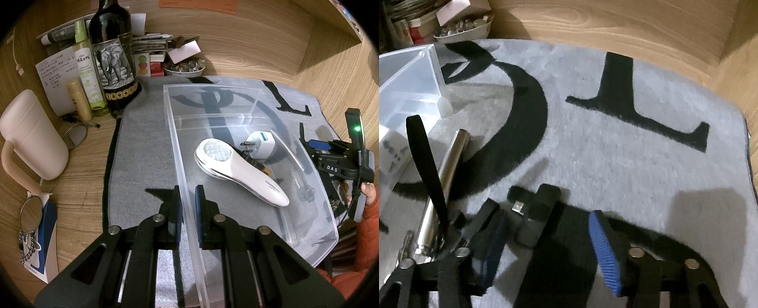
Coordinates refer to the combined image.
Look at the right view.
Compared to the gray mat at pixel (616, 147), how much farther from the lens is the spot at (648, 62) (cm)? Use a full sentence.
The depth of the spot at (648, 62) exceeds that of the gray mat at pixel (616, 147) by 14.7 cm.
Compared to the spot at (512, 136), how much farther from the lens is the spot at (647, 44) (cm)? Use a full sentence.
The depth of the spot at (647, 44) exceeds that of the spot at (512, 136) by 12.7 cm.
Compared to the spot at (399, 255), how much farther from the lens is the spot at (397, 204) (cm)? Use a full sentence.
The depth of the spot at (397, 204) exceeds that of the spot at (399, 255) by 2.4 cm.
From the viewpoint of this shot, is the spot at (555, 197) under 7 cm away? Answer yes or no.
no
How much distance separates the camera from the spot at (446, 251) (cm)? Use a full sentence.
The camera is separated from the spot at (446, 251) by 9.5 cm.
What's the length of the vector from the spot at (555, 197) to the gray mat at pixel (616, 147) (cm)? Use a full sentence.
The vector from the spot at (555, 197) to the gray mat at pixel (616, 147) has a length of 7.2 cm.
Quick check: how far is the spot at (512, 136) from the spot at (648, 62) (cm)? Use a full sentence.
Going straight from the spot at (512, 136) to the spot at (648, 62) covers 29.5 cm.
